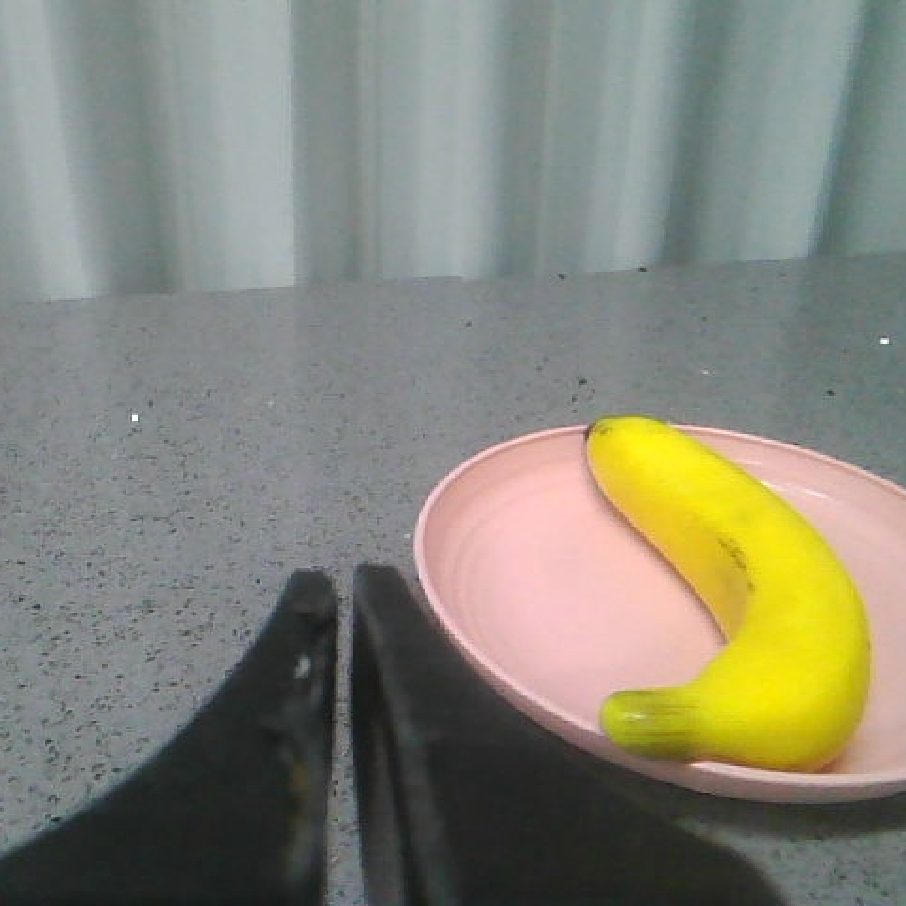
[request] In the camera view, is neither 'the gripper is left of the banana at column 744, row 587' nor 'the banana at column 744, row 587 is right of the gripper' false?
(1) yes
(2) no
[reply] (1)
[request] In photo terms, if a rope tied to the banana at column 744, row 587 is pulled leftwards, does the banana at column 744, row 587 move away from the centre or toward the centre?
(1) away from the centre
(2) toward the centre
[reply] (2)
